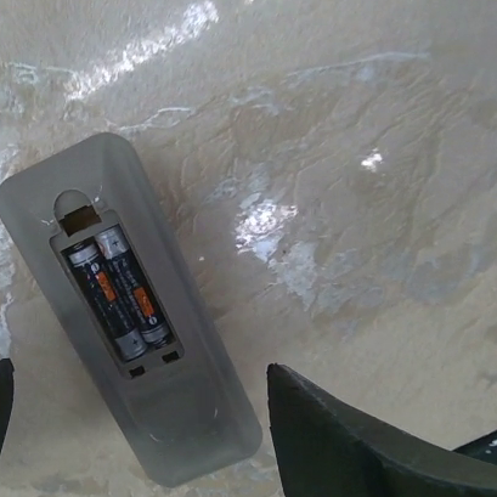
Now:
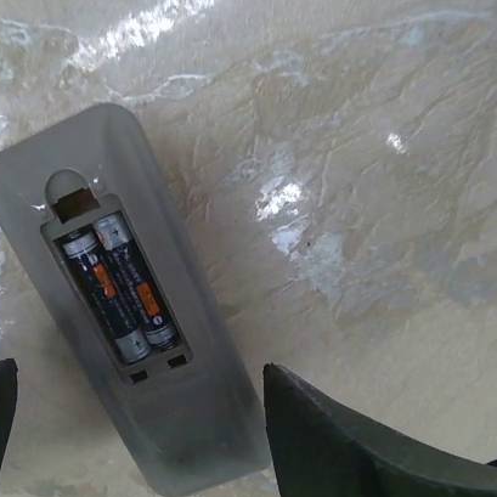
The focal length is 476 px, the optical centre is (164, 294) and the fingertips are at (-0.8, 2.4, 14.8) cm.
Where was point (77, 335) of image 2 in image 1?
[80, 337]
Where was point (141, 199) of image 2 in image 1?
[137, 214]
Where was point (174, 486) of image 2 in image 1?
[169, 476]
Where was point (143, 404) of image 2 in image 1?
[141, 397]
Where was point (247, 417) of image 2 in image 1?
[235, 408]
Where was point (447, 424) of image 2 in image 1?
[416, 413]
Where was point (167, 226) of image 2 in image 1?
[160, 238]
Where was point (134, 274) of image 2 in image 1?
[131, 279]
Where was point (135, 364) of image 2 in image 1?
[133, 360]
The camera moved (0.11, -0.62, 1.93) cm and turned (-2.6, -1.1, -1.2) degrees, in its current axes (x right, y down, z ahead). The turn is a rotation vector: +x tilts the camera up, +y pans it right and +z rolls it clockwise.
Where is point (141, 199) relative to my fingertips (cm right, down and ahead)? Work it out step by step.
In image 1: (137, 214)
Lens distortion: small
With the camera's turn undone = (137, 214) rotated by (2.6, 1.1, 1.2) degrees = (148, 191)
Disparity in y = 191 - 199 = -8 px, too small to triangulate
Estimated depth: about 13.4 cm
Right of the camera = (x - centre x) * depth / focal length = (141 - 164) * 13.4 / 476 = -0.6 cm
Down from the camera = (y - centre y) * depth / focal length = (199 - 294) * 13.4 / 476 = -2.7 cm
From the fingertips = (right, down, depth) - fingertips = (-0.6, -2.7, 13.4) - (-0.8, 2.4, 14.8) = (0.2, -5.1, -1.4) cm
Between the fingers? no
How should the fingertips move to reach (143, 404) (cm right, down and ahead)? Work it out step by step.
In image 1: (141, 397)
Lens distortion: small
With the camera's turn undone = (141, 397) rotated by (2.6, 1.1, 1.2) degrees = (148, 374)
Disparity in y = 374 - 404 = -30 px
Pixels from centre = 374 - 294 = 80 px
Depth = (focal length * move down - pixels from centre * move ahead) / disparity = (476 * (-0.62) - 80 * 1.93) / (-30) = (-295.12 - 154.4) / (-30) = -449.52 / (-30) = 15.0 cm
Right of the camera = (x - centre x) * depth / focal length = (143 - 164) * 15.0 / 476 = -0.7 cm
Down from the camera = (y - centre y) * depth / focal length = (404 - 294) * 15.0 / 476 = 3.5 cm
From the fingertips = (right, down, depth) - fingertips = (-0.7, 3.5, 15.0) - (-0.8, 2.4, 14.8) = (0.1, 1.1, 0.2) cm
Between the fingers? yes
